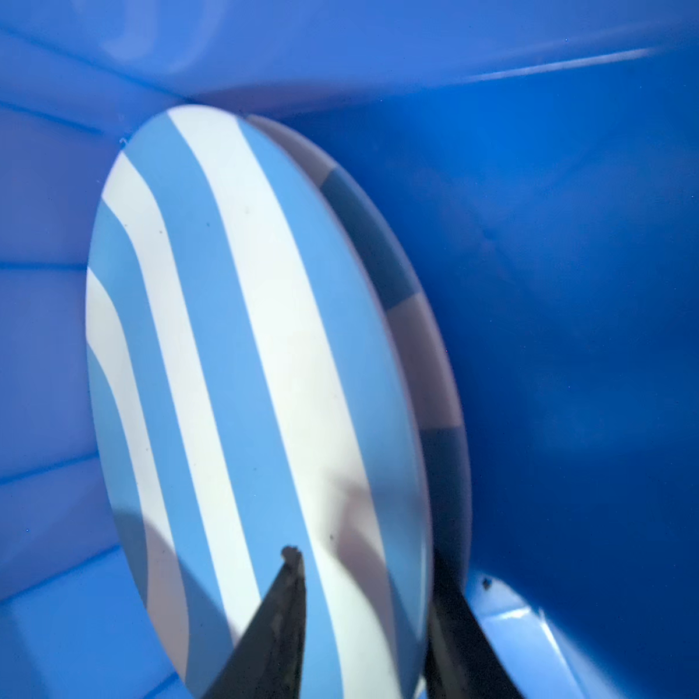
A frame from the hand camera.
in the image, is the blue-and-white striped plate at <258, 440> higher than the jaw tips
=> Yes.
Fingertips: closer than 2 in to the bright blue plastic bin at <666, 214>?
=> No.
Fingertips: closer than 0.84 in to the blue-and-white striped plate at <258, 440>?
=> No.
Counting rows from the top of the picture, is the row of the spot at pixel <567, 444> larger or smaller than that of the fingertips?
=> Smaller.
